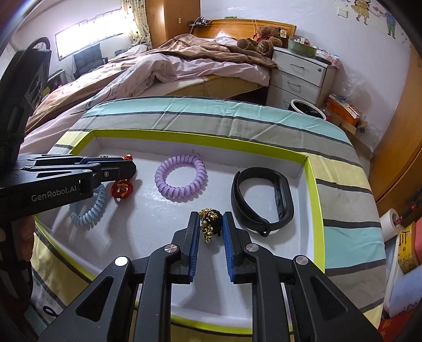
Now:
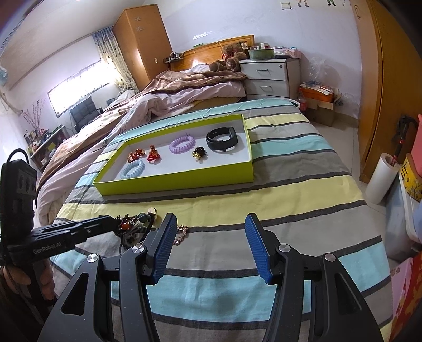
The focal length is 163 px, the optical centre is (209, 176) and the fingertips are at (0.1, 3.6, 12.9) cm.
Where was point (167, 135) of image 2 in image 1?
[159, 143]
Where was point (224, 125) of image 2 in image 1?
[269, 166]
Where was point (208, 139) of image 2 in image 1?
[236, 194]
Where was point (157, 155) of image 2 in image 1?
[129, 189]
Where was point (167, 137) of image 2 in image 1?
[159, 145]
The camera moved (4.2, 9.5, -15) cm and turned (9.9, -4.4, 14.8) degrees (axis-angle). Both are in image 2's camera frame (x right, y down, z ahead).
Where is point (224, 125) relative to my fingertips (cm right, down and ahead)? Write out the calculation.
In image 1: (269, 166)
Lens distortion: small
With the camera's turn undone = (269, 166) rotated by (-9.9, 4.4, -14.8) degrees = (282, 177)
Parallax in x = 282 - 224 = 58 px
Pixels from centre = 282 - 209 = 73 px
Depth = (focal length × move right - pixels from centre × move ahead) / parallax = (163 × 4.2 - 73 × (-15)) / 58 = (684.6 - (-1095)) / 58 = 1779.6 / 58 = 30.7 cm
Right of the camera ≈ 2.9 cm
Down from the camera ≈ -10.0 cm
Offset = (right, down, depth) - fingertips = (2.9, -10.0, 30.7) - (0.1, 3.6, 12.9) = (2.8, -13.6, 17.8) cm
Is that point where the fingertips would close? no
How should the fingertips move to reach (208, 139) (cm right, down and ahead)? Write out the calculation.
In image 1: (236, 194)
Lens distortion: small
With the camera's turn undone = (236, 194) rotated by (-9.9, 4.4, -14.8) degrees = (258, 214)
Parallax in y = 214 - 139 = 75 px
Pixels from centre = 214 - 176 = 38 px
Depth = (focal length × move down - pixels from centre × move ahead) / parallax = (163 × 9.5 - 38 × (-15)) / 75 = (1548.5 - (-570)) / 75 = 2118.5 / 75 = 28.2 cm
Right of the camera ≈ -0.3 cm
Down from the camera ≈ -6.6 cm
Offset = (right, down, depth) - fingertips = (-0.3, -6.6, 28.2) - (0.1, 3.6, 12.9) = (-0.4, -10.2, 15.3) cm
Is that point where the fingertips would close? no
